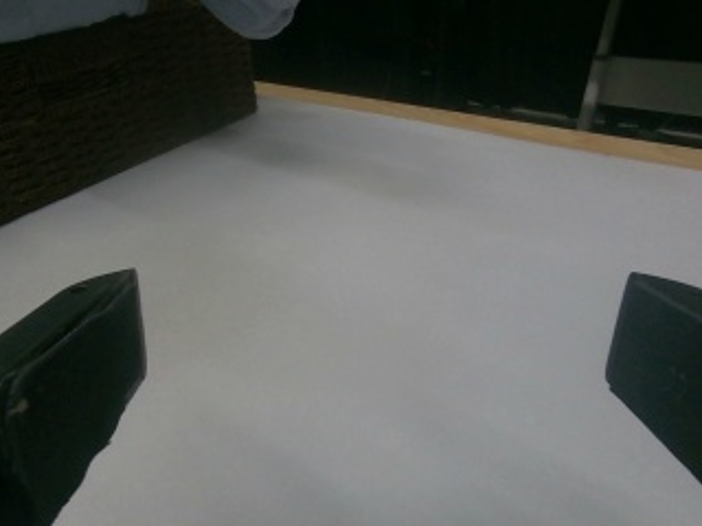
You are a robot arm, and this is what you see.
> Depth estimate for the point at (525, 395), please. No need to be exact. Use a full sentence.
Seen from the camera, the point at (525, 395) lies at a depth of 9 inches.
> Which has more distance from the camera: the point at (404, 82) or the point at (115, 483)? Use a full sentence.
Looking at the point at (115, 483) and the point at (404, 82), the one further back is the point at (404, 82).
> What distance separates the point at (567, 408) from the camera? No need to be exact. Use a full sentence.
The distance between the lens and the point at (567, 408) is 8 inches.
